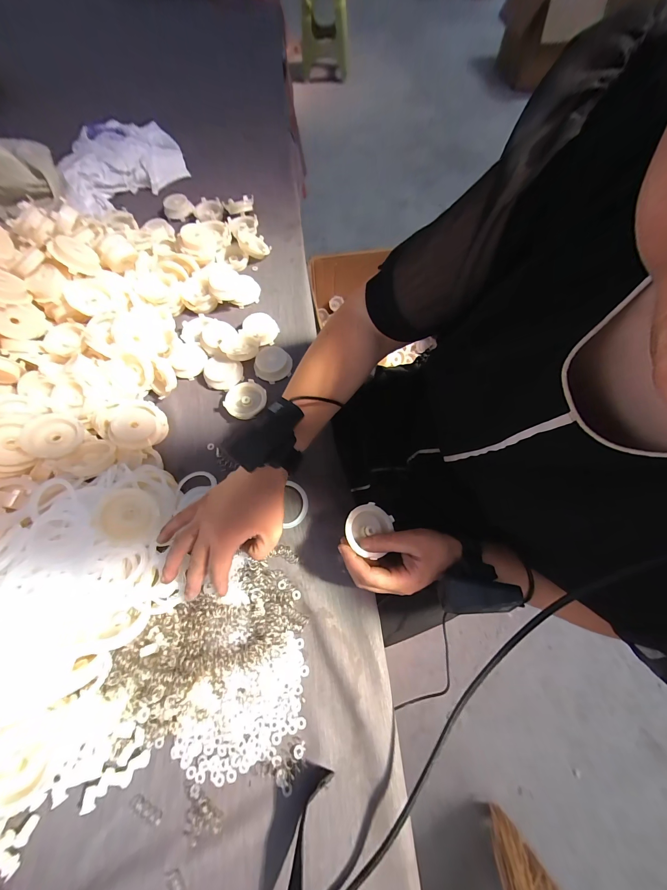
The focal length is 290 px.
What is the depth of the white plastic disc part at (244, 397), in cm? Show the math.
Edges: (229, 414), (261, 386)
Physical size ≈ 5.9 cm
Size in the image = √((261 - 229)² + (414 - 386)²) = 43 px
Distance from the camera = focal length × physical size / size in the image = 290 × 5.9 / 43 = 39.8 cm
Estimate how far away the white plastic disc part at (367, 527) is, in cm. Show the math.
Edges: (370, 502), (370, 560)
Physical size ≈ 6.3 cm
Size in the image = 560 - 502 = 58 px
Distance from the camera = focal length × physical size / size in the image = 290 × 6.3 / 58 = 31.5 cm
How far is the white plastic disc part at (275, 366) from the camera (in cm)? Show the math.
Edges: (253, 364), (292, 364)
Physical size ≈ 5.5 cm
Size in the image = 292 - 253 = 39 px
Distance from the camera = focal length × physical size / size in the image = 290 × 5.5 / 39 = 40.9 cm
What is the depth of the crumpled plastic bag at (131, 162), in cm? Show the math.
Edges: (65, 191), (181, 149)
Physical size ≈ 25.4 cm
Size in the image = √((181 - 65)² + (191 - 149)²) = 123 px
Distance from the camera = focal length × physical size / size in the image = 290 × 25.4 / 123 = 59.9 cm
